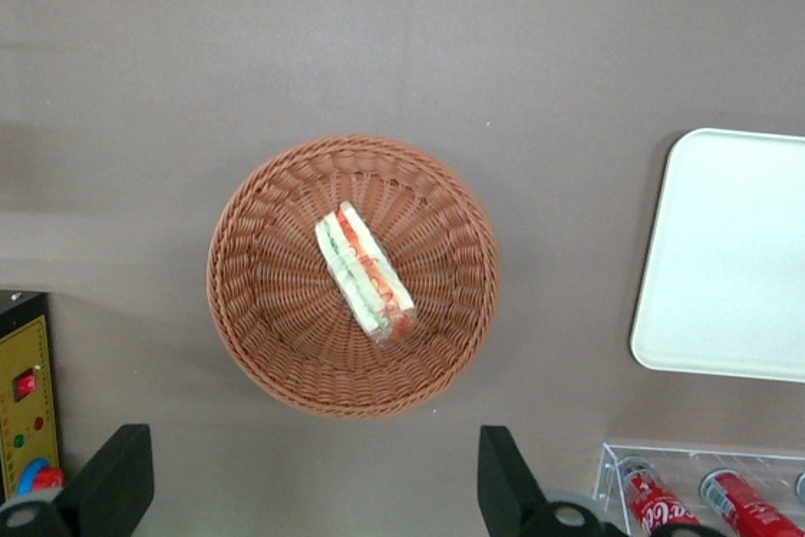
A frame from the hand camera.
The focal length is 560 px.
1. How far must the jaws travel forward to reach the level of the sandwich @ (363, 274)? I need it in mm.
342
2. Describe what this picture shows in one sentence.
A wrapped sandwich lies in a round woven basket on a grey surface, with a white tray to the right, red drink cans in a clear container at the lower right, a yellow and black control box at the left, and dark gripper fingers at the bottom edge.
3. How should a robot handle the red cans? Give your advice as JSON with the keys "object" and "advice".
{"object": "red cans", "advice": "Grip the can around its body with light, even pressure so it doesn't dent, and lift it clear of the container's walls before moving sideways."}
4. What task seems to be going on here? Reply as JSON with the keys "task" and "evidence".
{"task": "probably picking up or placing a packaged food item", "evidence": "an open gripper faces a container holding the item, with a tray nearby"}
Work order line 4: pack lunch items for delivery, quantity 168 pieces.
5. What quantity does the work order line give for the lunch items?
The work order line gives a quantity of 168 pieces.
